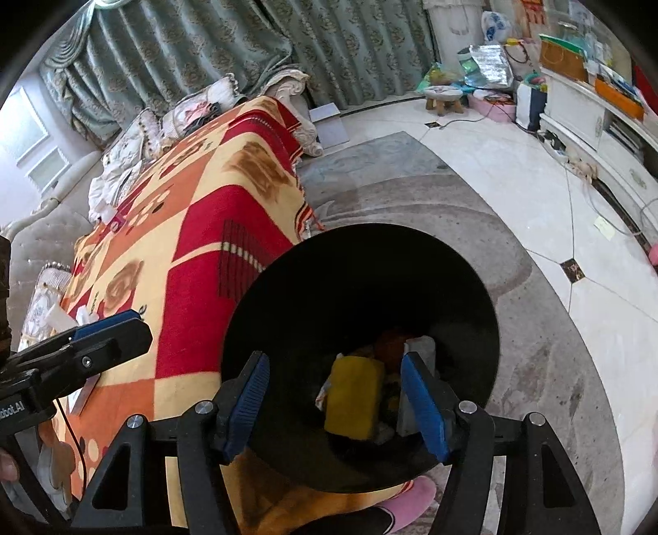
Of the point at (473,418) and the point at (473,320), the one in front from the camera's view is the point at (473,418).
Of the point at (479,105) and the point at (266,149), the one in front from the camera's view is the point at (266,149).
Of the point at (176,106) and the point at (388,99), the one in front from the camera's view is the point at (176,106).
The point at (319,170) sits 117.6 centimeters from the camera.
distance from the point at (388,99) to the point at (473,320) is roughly 214.0 centimeters
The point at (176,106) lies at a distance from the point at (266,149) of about 152.2 centimeters.
